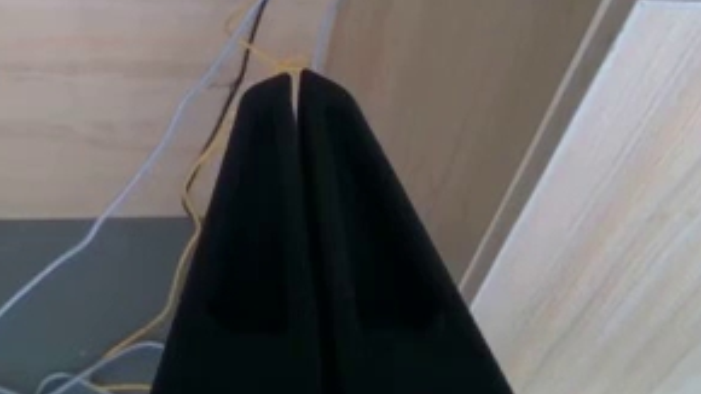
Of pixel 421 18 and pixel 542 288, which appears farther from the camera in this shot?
pixel 421 18

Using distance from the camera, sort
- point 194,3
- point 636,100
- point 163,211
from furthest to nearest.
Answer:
1. point 163,211
2. point 194,3
3. point 636,100

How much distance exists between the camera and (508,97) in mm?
524

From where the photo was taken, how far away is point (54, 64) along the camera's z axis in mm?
959

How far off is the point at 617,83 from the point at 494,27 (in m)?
0.116

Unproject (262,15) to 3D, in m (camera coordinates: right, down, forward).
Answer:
(-0.105, -0.210, 0.939)

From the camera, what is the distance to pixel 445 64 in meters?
0.621

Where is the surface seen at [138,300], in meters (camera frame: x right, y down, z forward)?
(-0.298, 0.147, 1.121)

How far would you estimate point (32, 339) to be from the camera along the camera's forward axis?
41.90 inches

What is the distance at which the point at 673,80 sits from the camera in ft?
1.478

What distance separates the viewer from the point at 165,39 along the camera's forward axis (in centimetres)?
96.0

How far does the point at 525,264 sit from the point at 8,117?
2.390 ft

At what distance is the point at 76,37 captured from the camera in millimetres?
934

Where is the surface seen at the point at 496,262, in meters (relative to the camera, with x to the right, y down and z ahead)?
(0.093, 0.043, 0.563)

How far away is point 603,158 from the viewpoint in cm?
49.3

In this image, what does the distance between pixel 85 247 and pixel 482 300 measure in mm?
727

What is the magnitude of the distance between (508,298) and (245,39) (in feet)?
1.675

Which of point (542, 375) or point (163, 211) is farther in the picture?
point (163, 211)

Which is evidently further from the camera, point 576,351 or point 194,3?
point 194,3

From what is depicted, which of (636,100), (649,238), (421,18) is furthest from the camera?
(421,18)

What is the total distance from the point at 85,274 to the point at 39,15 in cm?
39.5

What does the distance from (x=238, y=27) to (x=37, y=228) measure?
45.5 cm

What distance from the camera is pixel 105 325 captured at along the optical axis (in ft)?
3.591
